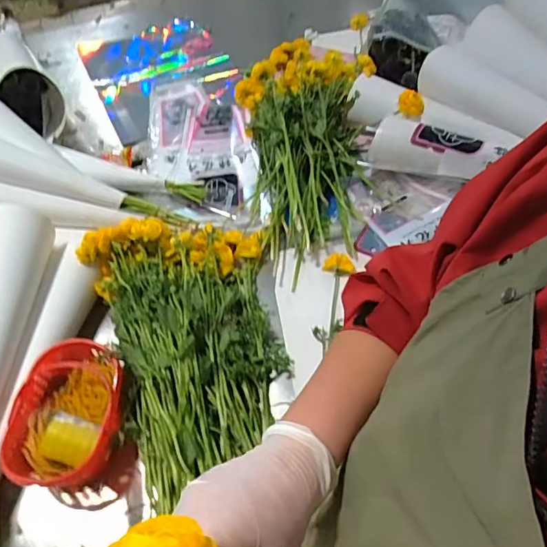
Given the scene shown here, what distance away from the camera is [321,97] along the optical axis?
102.1cm

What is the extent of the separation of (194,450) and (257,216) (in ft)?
1.586

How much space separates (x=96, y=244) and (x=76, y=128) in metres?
0.585

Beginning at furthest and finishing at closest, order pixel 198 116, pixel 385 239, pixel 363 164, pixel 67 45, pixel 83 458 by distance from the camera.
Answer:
pixel 67 45 → pixel 198 116 → pixel 363 164 → pixel 385 239 → pixel 83 458

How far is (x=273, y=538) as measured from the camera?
0.906 ft

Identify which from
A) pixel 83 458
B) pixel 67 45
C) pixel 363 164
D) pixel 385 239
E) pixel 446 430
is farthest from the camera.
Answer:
pixel 67 45

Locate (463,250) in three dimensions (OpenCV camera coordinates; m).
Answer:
(0.121, -0.015, 0.302)

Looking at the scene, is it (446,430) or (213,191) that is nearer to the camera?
(446,430)

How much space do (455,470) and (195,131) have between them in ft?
3.499

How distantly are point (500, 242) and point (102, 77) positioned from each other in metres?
1.341

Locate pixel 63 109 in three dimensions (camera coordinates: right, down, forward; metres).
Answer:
(-0.522, -0.409, 1.211)

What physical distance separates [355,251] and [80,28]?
1.199 m

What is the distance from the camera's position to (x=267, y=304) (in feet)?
2.705

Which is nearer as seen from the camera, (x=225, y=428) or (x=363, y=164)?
(x=225, y=428)

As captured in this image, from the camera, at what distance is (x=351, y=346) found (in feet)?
1.317

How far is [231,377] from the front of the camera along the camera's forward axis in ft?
2.352

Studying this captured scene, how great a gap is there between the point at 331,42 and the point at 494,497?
1.347 meters

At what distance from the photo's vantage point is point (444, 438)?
24.7cm

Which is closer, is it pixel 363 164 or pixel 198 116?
pixel 363 164

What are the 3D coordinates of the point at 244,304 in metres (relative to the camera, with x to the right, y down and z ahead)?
(-0.049, 0.053, 0.802)

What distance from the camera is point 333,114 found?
0.992 m

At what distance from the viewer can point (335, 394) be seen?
37.4cm

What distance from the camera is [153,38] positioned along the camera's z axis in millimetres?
1391
